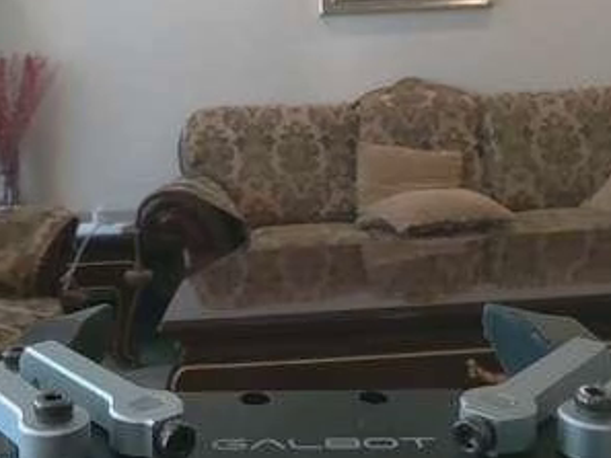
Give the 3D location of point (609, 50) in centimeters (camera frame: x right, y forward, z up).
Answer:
(142.5, 380.6, 84.2)

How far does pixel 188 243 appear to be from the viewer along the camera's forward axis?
288.7 cm

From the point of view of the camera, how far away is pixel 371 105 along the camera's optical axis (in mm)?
3588

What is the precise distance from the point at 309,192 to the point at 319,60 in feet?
2.270

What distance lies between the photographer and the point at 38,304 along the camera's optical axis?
211.5 cm

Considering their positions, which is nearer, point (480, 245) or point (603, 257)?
point (603, 257)

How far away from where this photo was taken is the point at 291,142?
3.488 metres

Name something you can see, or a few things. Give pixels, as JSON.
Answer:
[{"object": "table", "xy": [519, 286]}]

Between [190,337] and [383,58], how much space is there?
2.428m

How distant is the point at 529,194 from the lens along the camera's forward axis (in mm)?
3498

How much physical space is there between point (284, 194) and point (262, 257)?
3.715 ft

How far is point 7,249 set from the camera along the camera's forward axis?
2263 mm

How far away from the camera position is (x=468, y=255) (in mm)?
2229

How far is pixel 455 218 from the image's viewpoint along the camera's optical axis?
9.518 feet

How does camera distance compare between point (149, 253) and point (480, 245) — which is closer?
point (480, 245)

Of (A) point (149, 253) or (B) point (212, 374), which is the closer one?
(B) point (212, 374)

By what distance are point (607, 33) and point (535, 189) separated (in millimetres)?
920

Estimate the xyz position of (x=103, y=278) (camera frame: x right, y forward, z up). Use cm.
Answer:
(-74.3, 298.0, -17.9)
